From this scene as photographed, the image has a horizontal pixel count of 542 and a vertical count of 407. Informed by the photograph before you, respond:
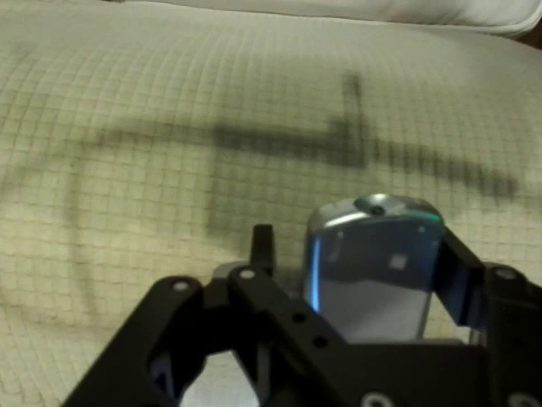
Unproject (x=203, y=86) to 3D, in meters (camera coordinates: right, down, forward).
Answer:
(-0.031, -0.053, 0.190)

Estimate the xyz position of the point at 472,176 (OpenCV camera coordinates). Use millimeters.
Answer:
(93, -13, 191)

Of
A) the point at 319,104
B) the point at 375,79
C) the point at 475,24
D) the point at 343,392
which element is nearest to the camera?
the point at 343,392

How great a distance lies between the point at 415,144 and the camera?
0.193 metres

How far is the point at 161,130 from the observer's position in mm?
176

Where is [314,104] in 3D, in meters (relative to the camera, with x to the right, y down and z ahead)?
(0.020, -0.046, 0.194)

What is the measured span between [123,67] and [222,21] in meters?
0.085

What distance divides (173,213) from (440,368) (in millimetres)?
115

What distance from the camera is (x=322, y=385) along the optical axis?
7.3 centimetres

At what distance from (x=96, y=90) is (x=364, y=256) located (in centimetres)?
13.3

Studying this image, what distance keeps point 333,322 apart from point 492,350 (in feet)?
0.239

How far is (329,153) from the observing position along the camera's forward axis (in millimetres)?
182

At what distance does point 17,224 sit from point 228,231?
8.3cm

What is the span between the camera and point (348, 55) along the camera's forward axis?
0.762ft

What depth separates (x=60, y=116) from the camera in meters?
0.173

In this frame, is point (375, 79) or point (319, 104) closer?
point (319, 104)

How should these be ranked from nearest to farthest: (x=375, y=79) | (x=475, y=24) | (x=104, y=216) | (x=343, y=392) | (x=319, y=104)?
(x=343, y=392) → (x=104, y=216) → (x=319, y=104) → (x=375, y=79) → (x=475, y=24)

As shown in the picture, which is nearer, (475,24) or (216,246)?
(216,246)

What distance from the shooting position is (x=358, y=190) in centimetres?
18.0

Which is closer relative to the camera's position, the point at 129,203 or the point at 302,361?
the point at 302,361

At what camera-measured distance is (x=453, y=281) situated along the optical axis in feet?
0.454

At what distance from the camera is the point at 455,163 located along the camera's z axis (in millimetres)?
192

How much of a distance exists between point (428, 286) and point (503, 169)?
0.284 ft
